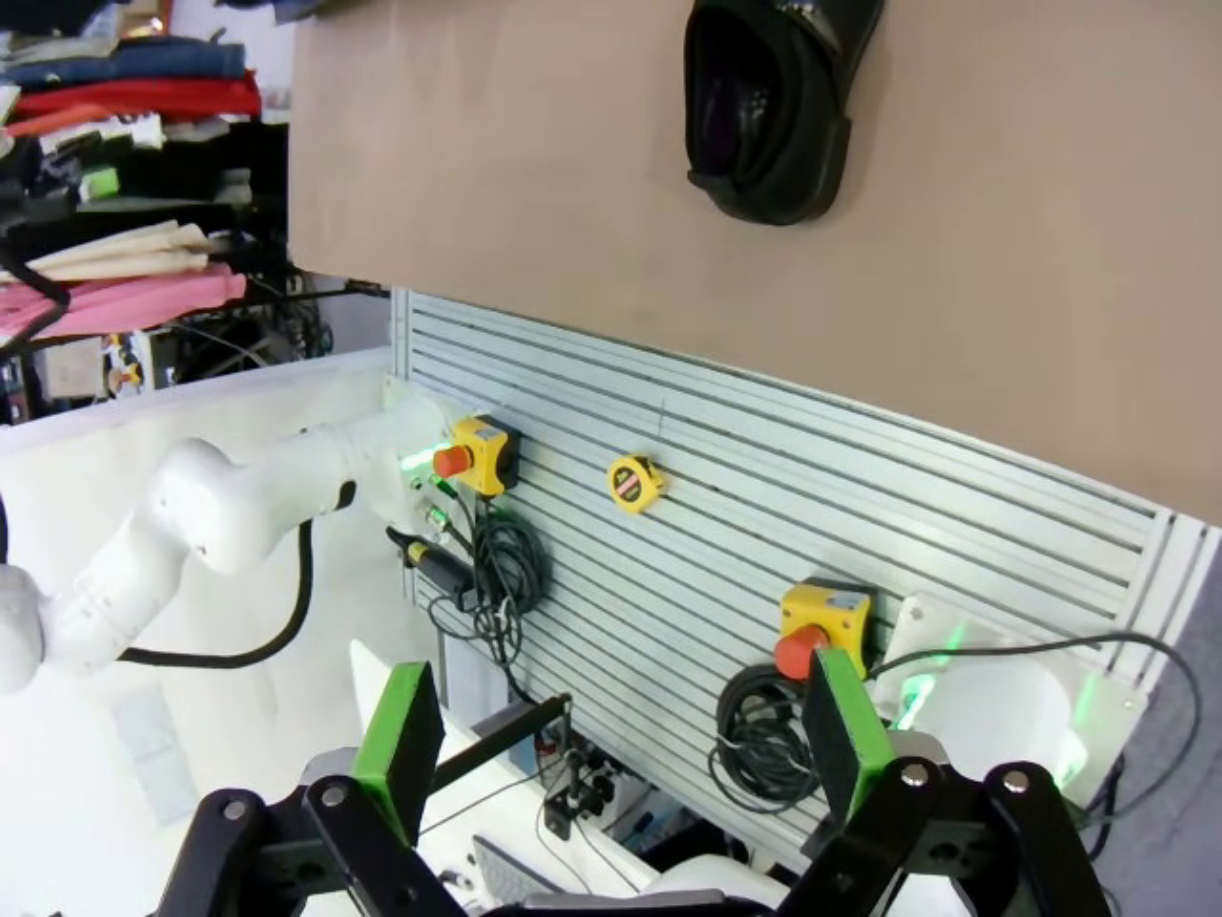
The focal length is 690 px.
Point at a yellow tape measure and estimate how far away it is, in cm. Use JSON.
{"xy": [634, 484], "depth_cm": 73.7}
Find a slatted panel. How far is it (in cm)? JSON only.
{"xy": [764, 497], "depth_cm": 65.5}
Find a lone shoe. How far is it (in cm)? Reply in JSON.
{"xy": [774, 98], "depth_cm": 33.4}
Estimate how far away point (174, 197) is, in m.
1.420
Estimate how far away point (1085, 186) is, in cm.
29.2
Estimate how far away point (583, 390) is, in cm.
78.0
